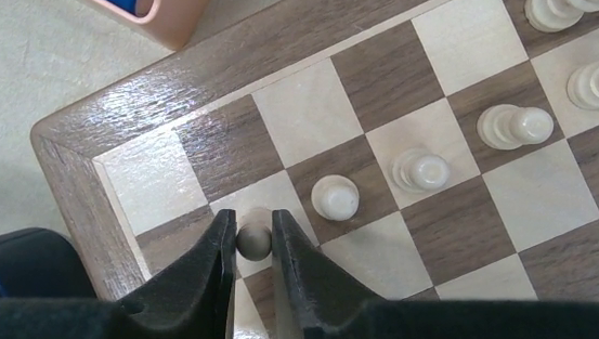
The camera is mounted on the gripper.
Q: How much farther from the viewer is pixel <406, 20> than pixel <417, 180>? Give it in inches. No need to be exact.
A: 1 inch.
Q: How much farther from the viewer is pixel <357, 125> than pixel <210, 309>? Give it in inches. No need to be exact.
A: 3 inches.
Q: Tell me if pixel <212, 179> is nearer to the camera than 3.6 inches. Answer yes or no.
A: No.
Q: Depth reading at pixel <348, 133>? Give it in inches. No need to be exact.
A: 7 inches.
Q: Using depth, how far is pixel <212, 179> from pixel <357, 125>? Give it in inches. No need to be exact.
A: 2 inches.
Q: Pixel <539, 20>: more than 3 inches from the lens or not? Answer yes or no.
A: Yes.
